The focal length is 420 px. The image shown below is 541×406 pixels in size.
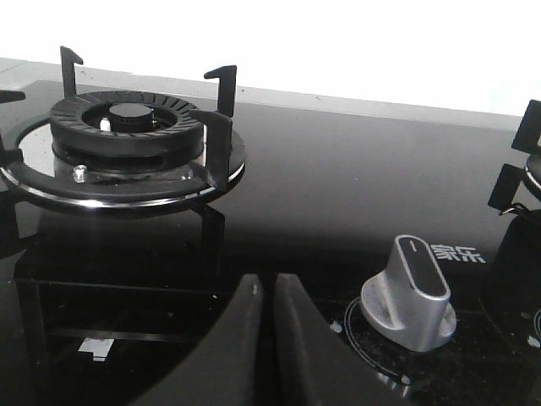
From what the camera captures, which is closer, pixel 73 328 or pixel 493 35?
pixel 73 328

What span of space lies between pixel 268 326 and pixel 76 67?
49.8 cm

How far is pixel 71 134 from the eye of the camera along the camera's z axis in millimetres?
280

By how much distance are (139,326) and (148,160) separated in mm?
135

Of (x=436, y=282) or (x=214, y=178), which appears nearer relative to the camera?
(x=436, y=282)

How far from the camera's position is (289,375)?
81mm

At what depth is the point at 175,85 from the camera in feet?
1.760

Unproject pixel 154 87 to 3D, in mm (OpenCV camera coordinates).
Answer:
(-144, -122, 516)

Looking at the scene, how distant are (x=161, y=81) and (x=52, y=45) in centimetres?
14.8

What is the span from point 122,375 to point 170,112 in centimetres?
22.3

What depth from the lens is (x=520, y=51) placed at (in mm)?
558

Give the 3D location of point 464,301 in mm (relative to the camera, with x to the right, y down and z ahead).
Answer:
(101, 60, 219)

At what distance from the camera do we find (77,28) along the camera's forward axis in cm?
53.5

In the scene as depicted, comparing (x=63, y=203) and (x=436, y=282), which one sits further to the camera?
(x=63, y=203)

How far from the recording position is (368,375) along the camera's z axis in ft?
0.229

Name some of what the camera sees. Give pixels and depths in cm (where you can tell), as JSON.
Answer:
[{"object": "silver knob", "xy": [409, 294], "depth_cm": 17.1}, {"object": "glass hob", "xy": [338, 194]}, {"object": "uncovered burner", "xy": [127, 135], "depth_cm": 27.9}]

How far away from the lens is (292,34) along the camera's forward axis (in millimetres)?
540

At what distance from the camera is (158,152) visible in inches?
11.29
